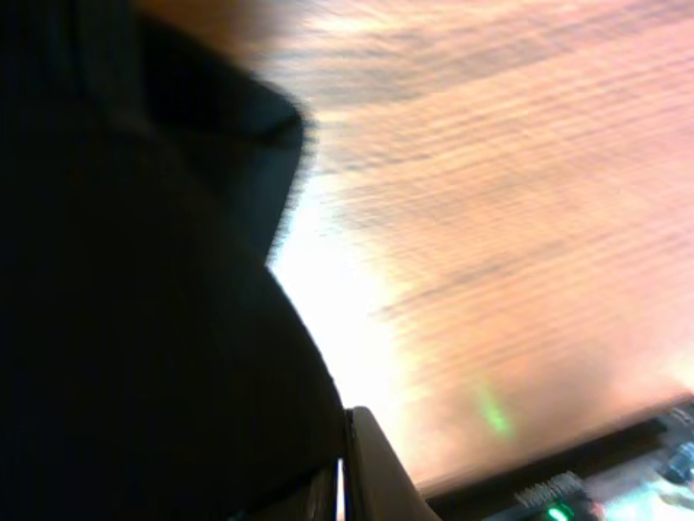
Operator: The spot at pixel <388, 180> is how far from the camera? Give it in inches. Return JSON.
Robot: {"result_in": 5.7}
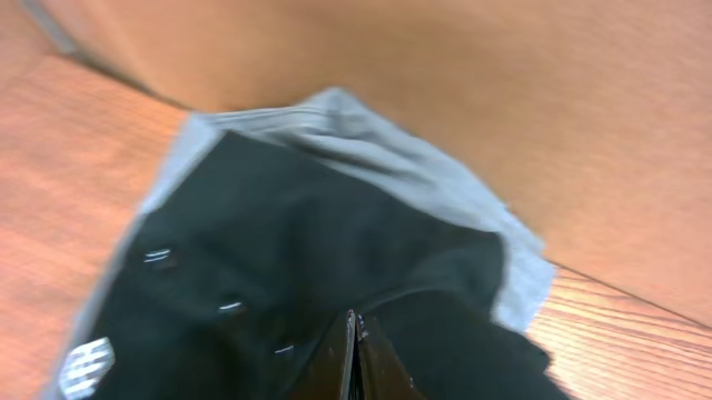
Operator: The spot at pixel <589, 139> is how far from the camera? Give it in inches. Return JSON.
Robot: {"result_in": 7.6}
